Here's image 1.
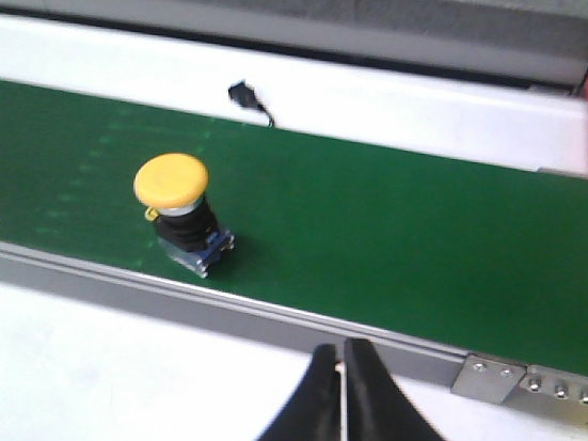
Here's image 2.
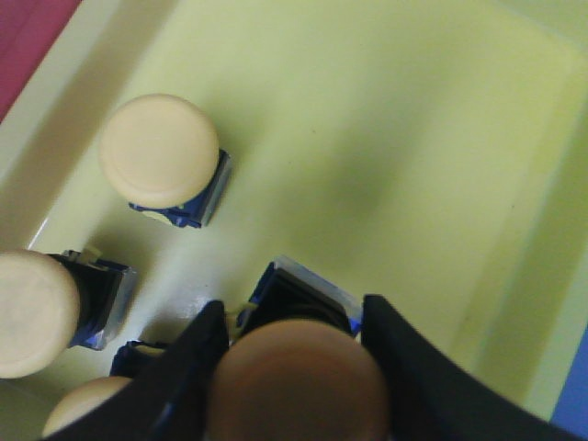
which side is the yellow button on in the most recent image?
left
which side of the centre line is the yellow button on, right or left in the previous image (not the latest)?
left
